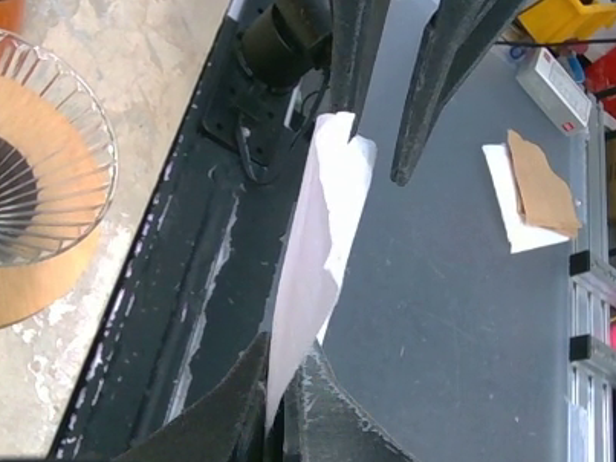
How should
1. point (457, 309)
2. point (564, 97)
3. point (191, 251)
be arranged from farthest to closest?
point (564, 97)
point (457, 309)
point (191, 251)

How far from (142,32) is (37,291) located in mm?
316

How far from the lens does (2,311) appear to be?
273 mm

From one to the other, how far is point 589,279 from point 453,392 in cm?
29.1

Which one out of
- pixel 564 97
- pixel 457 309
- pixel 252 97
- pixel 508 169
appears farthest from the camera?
pixel 564 97

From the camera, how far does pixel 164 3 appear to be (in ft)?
1.836

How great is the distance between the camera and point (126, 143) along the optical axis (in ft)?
1.630

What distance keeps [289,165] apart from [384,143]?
0.432 feet

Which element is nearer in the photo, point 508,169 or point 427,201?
point 427,201

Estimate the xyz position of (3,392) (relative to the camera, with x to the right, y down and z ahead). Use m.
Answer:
(-0.182, 0.096, 0.394)

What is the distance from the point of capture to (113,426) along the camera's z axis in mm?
423

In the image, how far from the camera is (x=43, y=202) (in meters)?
0.284

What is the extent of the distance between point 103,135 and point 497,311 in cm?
52.1

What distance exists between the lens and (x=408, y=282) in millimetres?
625

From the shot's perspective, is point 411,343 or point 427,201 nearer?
point 411,343

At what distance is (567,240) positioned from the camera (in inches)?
32.16

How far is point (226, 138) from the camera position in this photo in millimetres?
545

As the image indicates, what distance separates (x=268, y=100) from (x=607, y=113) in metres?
2.485

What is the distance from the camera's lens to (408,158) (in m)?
0.179

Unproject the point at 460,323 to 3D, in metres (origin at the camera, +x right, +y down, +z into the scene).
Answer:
(0.152, 0.092, 0.651)

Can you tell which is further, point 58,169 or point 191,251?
point 191,251

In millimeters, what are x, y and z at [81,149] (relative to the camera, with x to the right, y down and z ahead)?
(-95, -34, 279)

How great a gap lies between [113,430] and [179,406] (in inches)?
1.82
